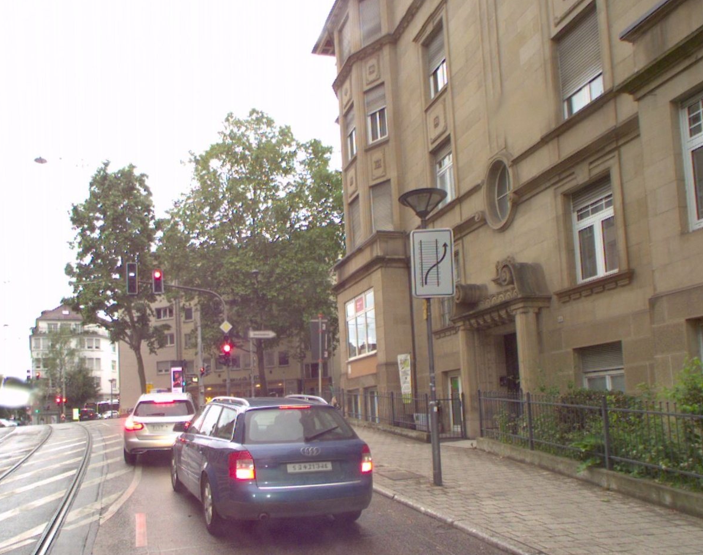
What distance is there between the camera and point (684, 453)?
292 inches

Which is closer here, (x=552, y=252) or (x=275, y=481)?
(x=275, y=481)

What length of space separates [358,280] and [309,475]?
1536 centimetres

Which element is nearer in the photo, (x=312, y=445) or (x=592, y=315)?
(x=312, y=445)

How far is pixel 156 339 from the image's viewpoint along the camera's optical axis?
5085 centimetres

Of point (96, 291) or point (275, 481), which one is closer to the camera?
point (275, 481)

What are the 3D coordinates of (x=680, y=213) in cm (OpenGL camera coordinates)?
(454, 78, -962)

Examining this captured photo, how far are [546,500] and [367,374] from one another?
12.5 m

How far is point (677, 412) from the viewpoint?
7.03 metres

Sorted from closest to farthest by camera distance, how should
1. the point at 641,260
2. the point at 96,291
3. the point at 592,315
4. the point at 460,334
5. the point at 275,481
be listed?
the point at 275,481 < the point at 641,260 < the point at 592,315 < the point at 460,334 < the point at 96,291

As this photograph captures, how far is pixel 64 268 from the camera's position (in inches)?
2047

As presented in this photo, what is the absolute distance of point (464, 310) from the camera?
15601mm

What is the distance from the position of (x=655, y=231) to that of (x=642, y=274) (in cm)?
166

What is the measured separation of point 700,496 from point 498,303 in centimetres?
745

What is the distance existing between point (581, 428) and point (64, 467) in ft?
30.5

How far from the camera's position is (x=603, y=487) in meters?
7.98

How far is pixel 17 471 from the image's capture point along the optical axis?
10038 millimetres

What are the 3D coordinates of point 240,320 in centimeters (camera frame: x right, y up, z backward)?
(-865, -323, -4308)

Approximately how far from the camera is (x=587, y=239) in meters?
13.3

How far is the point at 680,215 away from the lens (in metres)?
9.62

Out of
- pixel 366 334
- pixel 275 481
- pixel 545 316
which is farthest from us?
pixel 366 334

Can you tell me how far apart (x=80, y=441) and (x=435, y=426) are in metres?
10.7

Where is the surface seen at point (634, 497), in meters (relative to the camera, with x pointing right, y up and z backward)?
(3.36, -2.69, -7.43)
